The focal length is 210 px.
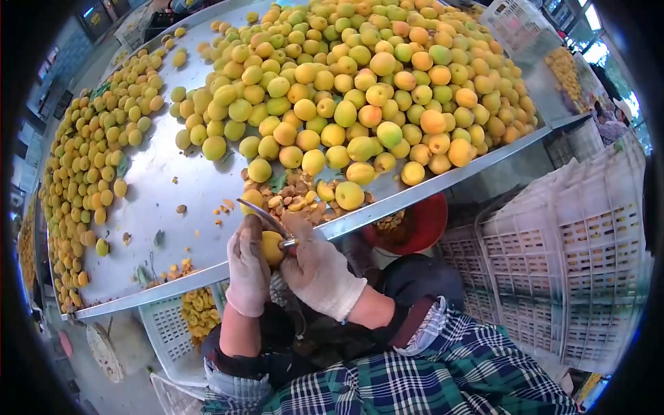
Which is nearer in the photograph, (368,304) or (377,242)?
(368,304)

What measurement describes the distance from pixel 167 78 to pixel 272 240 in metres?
0.707

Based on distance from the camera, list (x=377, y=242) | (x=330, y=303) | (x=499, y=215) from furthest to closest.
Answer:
1. (x=377, y=242)
2. (x=499, y=215)
3. (x=330, y=303)

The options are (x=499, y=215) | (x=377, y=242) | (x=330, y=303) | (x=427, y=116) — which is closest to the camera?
(x=330, y=303)

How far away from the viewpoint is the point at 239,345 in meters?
0.203

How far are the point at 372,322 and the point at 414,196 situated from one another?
8.38 inches

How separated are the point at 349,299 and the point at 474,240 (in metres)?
0.531

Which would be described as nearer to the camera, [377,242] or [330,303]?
[330,303]

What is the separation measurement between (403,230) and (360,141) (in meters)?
0.436

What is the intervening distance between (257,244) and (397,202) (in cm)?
22.4

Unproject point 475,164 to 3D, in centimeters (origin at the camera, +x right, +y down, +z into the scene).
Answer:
(29.1, -8.3, 36.8)

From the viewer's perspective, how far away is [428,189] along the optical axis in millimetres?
347

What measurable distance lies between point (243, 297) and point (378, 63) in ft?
1.430

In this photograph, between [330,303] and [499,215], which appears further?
[499,215]

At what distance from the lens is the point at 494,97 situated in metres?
0.343

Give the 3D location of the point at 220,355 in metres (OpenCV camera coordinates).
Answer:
(-0.151, 0.199, 0.196)

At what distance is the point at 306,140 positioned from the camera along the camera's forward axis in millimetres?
364

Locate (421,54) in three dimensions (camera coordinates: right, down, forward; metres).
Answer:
(0.169, -0.294, 0.319)

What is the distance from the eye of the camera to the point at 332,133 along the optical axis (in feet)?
1.217

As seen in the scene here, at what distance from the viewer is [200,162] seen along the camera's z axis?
1.267 ft

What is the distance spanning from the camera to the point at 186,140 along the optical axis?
367 millimetres

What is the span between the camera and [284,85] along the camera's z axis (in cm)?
34.0

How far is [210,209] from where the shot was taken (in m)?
0.363
